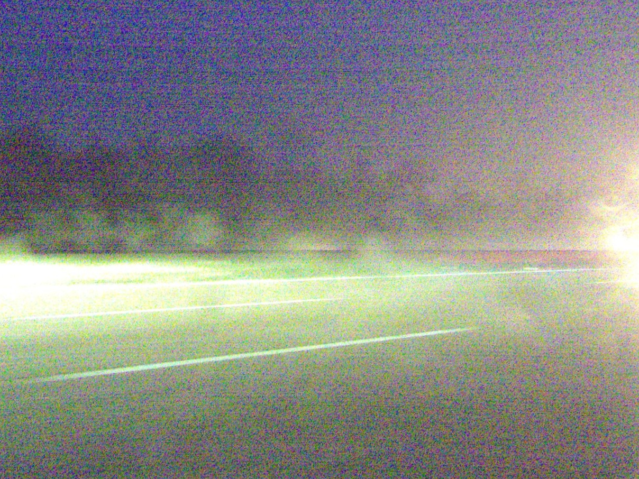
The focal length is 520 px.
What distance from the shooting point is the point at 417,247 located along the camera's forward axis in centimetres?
2556

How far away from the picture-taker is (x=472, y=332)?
824 cm

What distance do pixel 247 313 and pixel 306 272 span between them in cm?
842

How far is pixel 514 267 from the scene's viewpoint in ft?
77.4

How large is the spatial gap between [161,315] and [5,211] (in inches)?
1297

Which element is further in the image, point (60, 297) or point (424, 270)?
point (424, 270)

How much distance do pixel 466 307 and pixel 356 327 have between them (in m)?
3.42

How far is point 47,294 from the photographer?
33.5 ft

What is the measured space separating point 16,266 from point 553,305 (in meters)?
12.3

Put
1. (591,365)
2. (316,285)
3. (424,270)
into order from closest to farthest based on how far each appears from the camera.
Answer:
(591,365) → (316,285) → (424,270)

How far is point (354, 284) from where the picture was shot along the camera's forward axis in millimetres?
14210

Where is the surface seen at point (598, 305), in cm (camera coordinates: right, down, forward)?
(556, 128, 1145)

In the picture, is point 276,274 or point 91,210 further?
point 91,210

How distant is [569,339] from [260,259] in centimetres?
1002

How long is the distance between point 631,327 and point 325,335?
520 cm

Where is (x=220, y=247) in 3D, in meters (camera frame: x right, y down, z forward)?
(-3.62, 0.27, 18.72)

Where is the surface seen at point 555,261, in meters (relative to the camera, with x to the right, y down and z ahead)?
(10.89, 1.00, 26.22)

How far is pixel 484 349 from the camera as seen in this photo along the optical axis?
7048 mm

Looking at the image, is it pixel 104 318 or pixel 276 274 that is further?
pixel 276 274

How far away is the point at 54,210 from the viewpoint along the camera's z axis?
37055 mm

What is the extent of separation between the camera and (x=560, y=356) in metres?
7.01

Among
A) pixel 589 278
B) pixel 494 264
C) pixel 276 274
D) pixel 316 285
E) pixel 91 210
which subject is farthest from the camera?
pixel 91 210

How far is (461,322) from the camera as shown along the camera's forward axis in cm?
903
